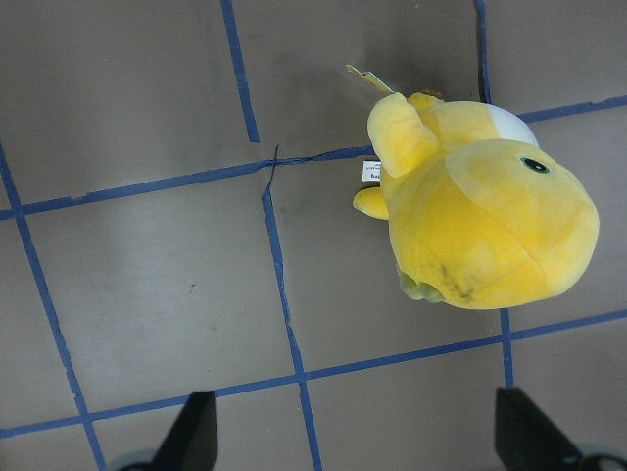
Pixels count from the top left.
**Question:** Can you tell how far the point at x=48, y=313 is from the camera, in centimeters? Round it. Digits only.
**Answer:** 47

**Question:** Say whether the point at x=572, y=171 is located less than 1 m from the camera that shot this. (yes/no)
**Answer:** yes

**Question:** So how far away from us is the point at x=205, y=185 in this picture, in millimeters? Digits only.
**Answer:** 452

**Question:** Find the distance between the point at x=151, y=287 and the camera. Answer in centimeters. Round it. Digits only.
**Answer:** 47

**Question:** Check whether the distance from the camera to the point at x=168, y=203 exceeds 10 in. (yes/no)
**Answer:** yes

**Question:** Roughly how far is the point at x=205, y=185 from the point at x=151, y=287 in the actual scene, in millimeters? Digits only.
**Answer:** 121

